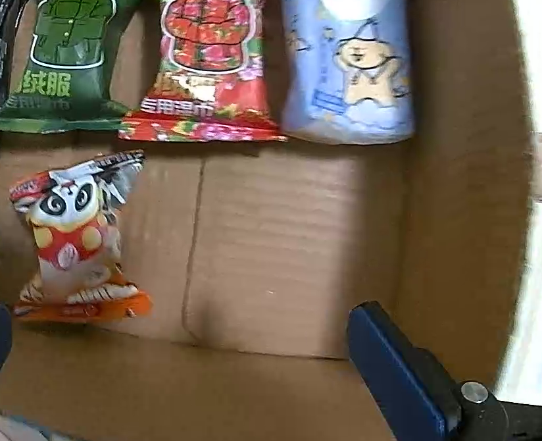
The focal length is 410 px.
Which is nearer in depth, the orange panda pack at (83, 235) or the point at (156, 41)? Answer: the orange panda pack at (83, 235)
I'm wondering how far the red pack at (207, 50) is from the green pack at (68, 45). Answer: 7.1 cm
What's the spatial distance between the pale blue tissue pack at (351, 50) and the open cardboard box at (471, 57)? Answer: 6.4 cm
